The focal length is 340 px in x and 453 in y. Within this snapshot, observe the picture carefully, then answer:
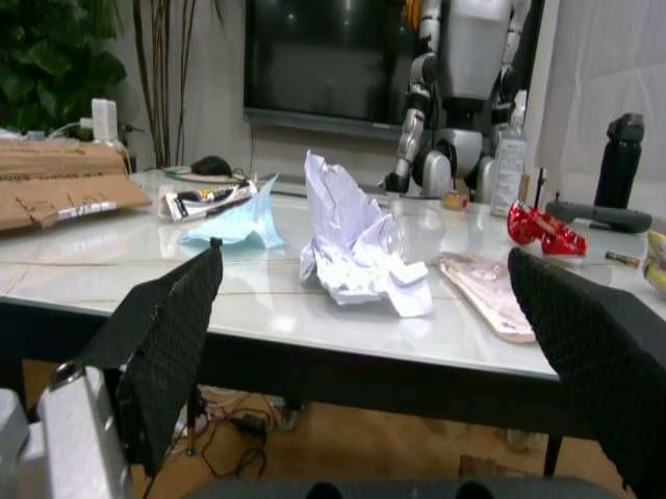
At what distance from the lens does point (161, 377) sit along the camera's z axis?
8.2 centimetres

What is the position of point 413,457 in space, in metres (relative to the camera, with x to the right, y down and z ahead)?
(0.327, 0.618, 1.338)

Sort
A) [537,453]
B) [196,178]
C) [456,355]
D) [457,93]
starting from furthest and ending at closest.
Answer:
[537,453] → [457,93] → [196,178] → [456,355]

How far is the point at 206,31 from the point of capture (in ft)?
8.234

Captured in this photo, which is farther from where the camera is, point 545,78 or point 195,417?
point 545,78

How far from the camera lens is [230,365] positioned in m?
0.267

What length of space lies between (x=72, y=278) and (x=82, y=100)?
2516 millimetres

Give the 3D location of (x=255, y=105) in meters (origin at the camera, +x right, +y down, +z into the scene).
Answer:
(-0.561, -0.809, 2.469)

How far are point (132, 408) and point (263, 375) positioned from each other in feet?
0.664

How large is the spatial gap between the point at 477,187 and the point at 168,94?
2318 mm

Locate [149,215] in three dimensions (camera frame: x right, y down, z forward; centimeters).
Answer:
(-27.2, -4.0, 49.7)

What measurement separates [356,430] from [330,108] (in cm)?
169.3

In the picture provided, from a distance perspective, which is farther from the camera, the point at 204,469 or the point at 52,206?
the point at 204,469

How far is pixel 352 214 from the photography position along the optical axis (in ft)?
1.222

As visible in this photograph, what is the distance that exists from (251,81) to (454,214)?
206.1 centimetres

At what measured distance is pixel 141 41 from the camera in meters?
2.201

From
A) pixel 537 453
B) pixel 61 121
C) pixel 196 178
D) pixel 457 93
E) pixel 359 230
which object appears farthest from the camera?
pixel 61 121

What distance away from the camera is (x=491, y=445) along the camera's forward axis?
4.715 ft

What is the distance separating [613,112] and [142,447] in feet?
7.358

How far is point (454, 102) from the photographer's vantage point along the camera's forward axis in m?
1.116

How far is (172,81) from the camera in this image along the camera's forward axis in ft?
8.286

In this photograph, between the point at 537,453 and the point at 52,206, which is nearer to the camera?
the point at 52,206

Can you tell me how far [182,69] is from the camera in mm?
2356
